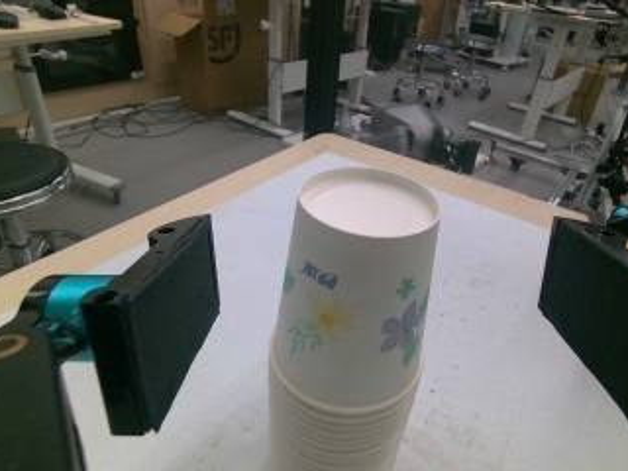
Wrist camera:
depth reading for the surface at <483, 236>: 0.477 meters
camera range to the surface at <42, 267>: 0.412 meters
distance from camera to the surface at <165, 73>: 2.689 meters
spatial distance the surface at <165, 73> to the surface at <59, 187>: 1.938 meters
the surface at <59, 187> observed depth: 1.002 meters
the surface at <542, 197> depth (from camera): 1.956 meters
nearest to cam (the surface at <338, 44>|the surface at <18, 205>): the surface at <18, 205>
